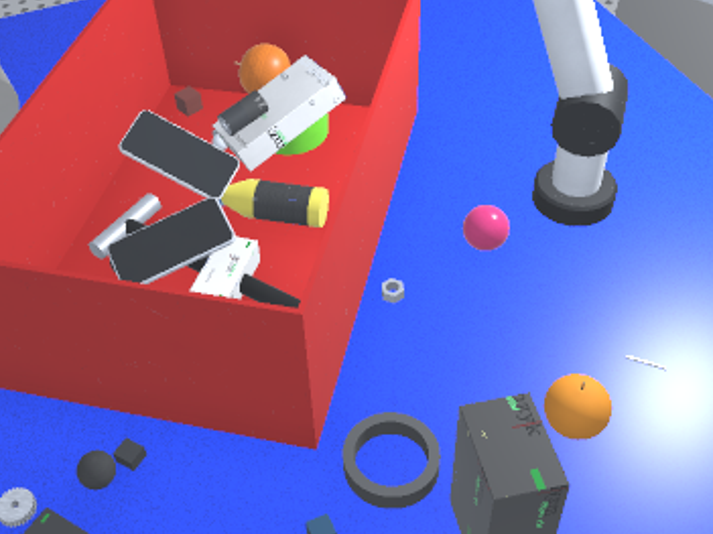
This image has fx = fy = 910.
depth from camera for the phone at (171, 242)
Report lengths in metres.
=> 1.098 m
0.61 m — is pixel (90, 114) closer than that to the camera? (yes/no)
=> no
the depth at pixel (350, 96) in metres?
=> 1.359 m
